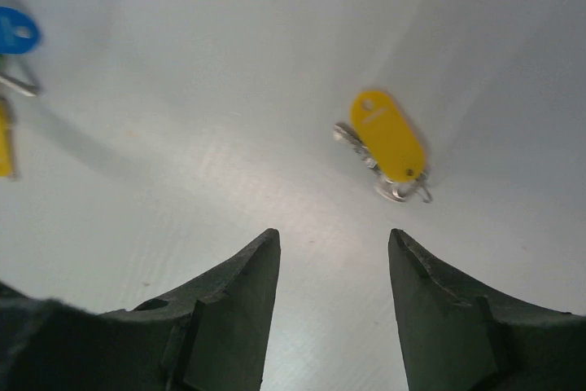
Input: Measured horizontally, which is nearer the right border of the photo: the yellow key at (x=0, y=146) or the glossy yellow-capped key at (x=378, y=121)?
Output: the glossy yellow-capped key
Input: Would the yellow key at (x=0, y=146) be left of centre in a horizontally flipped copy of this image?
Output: no
